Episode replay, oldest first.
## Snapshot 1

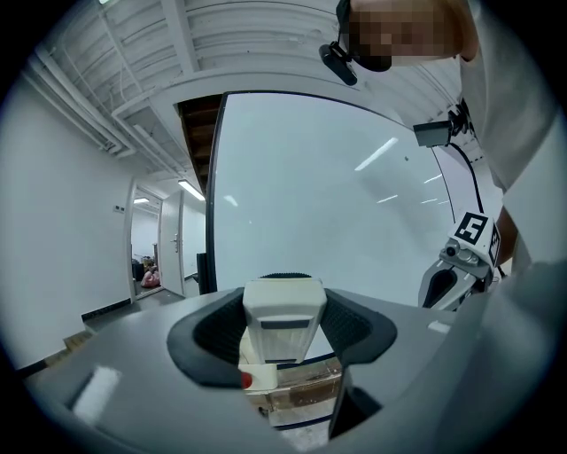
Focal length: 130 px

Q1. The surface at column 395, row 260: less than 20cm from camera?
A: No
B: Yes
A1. A

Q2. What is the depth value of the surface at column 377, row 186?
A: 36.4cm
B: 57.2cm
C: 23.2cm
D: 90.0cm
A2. A

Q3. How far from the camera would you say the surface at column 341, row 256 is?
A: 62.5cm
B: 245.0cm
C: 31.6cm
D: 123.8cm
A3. C

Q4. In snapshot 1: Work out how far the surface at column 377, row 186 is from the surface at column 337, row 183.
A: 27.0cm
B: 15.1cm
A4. B

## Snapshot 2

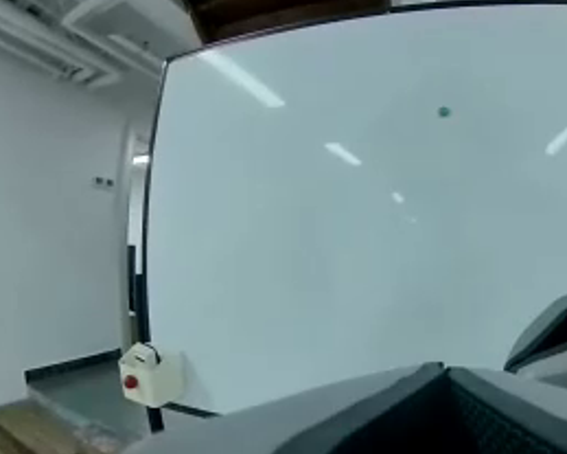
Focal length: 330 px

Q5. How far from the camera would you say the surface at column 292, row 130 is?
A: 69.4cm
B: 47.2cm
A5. A

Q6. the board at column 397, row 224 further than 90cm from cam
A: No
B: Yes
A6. A

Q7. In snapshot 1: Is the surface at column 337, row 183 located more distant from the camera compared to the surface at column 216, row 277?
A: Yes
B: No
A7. A

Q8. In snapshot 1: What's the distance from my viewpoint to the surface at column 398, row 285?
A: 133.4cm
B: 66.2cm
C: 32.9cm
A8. C

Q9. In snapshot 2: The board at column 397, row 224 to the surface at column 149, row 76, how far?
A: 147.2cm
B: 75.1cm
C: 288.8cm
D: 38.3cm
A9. C

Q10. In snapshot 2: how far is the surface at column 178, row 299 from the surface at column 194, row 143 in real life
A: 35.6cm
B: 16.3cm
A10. A

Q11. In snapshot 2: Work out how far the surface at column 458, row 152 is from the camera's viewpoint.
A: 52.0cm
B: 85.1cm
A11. A

